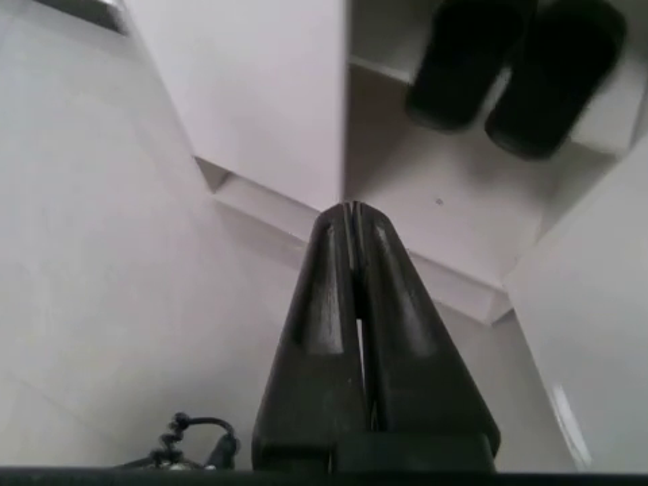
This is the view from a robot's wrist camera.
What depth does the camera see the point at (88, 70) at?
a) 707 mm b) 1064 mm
b
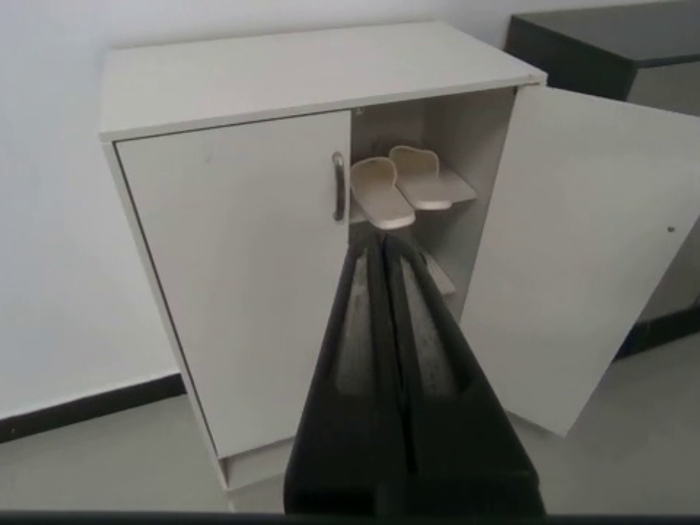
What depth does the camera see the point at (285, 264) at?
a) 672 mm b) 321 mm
a
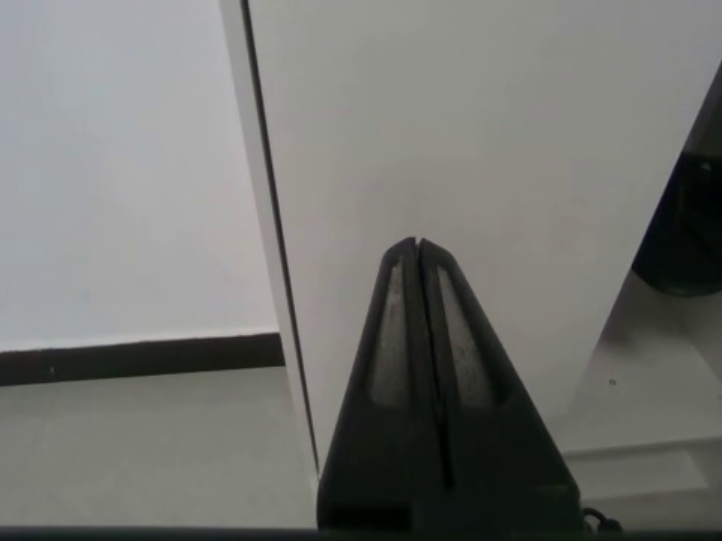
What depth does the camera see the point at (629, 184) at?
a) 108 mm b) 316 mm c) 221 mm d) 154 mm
b
